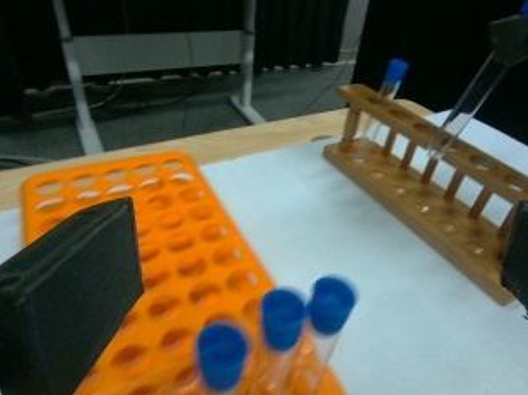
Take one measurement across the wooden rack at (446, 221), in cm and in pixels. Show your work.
True size ≈ 8.9 cm
Edge pixels: (417, 234), (467, 144)
Size in the image = √((467 - 417)² + (234 - 144)²) = 103 px
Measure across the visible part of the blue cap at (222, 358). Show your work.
True size ≈ 1.4 cm
Edge pixels: (197, 358), (245, 358)
Size in the image = 245 - 197 = 48 px
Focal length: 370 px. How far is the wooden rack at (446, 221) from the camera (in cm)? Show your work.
Depth = focal length · true size / size in the image = 370 · 8.9 / 103 = 32.0 cm
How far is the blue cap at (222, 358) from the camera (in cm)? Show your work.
Depth = focal length · true size / size in the image = 370 · 1.4 / 48 = 10.8 cm
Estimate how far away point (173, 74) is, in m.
2.147
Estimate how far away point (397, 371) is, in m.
0.236
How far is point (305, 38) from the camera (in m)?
2.454
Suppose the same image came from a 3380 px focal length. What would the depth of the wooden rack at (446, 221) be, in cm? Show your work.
Depth = focal length · true size / size in the image = 3380 · 8.9 / 103 = 292.1 cm
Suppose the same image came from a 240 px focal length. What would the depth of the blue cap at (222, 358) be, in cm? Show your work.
Depth = focal length · true size / size in the image = 240 · 1.4 / 48 = 7.0 cm
